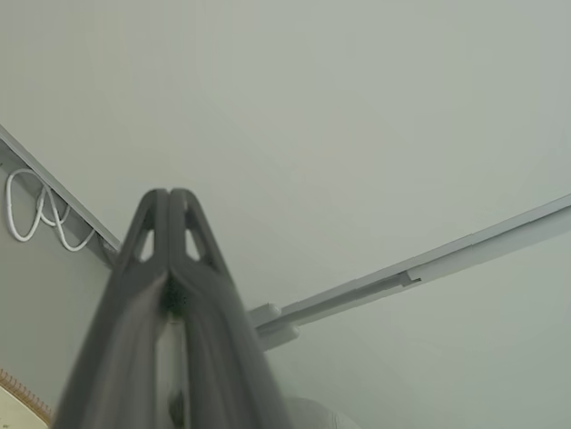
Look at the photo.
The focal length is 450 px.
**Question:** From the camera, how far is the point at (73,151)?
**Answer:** About 68.0 centimetres.

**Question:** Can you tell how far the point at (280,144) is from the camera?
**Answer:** About 71.8 centimetres.

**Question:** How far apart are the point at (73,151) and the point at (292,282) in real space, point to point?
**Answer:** About 48.9 centimetres.

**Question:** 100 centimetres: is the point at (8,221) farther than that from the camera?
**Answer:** No.

